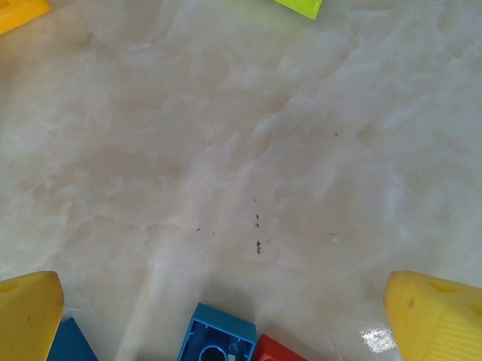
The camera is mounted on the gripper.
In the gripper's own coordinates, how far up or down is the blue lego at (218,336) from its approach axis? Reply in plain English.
In the gripper's own frame, the vertical correction needed to align with the blue lego at (218,336) is 0.070 meters down.
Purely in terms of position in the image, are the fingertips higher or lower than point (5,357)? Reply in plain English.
The fingertips are higher in the image.
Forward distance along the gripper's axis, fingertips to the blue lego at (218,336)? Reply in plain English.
Only counting the approach direction, the blue lego at (218,336) is forward of the fingertip plane by 0.036 meters.
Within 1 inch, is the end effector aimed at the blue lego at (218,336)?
no
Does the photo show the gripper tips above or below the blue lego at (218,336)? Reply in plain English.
In the photo, the gripper tips are above the blue lego at (218,336).
